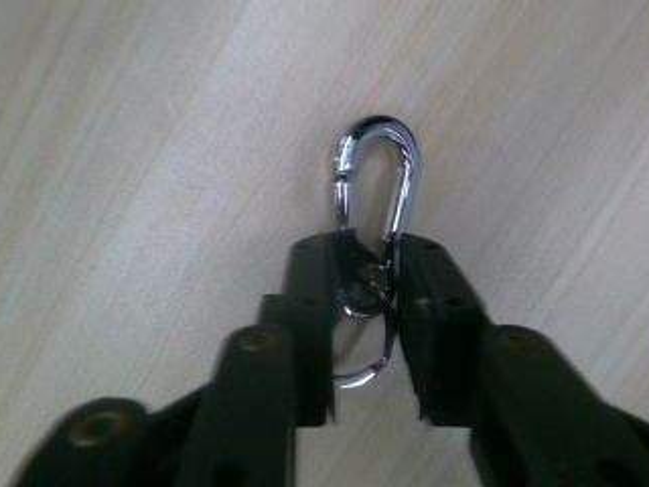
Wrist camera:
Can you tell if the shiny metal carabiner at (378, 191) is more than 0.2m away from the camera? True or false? False
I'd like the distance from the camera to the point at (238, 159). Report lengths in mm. The point at (238, 159) sits about 110mm away.
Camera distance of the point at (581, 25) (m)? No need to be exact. It's 0.11m away.
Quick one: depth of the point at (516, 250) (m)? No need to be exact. About 0.12m from the camera.
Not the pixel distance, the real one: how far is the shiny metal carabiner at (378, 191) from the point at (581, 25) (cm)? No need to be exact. approx 7cm
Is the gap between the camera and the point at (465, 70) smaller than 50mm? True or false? False
